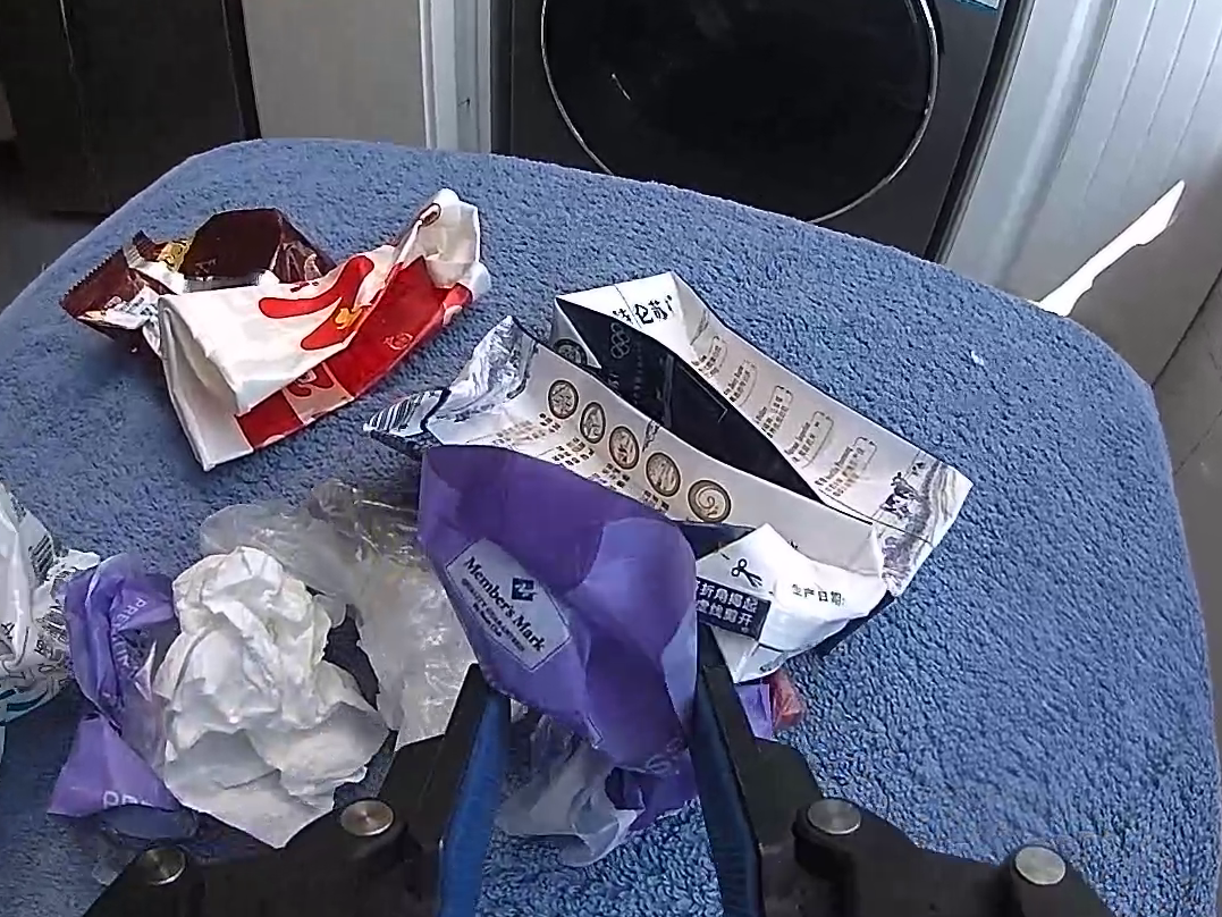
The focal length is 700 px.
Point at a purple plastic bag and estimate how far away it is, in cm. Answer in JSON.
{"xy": [567, 581], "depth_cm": 9.8}
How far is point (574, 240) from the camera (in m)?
0.298
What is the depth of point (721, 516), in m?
0.154
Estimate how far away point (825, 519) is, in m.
0.152
